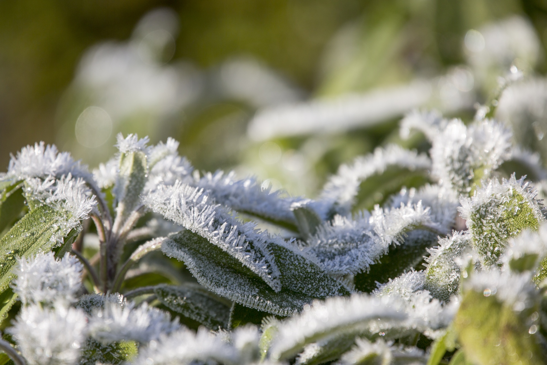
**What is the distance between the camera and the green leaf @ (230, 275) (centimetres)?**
17.2 cm

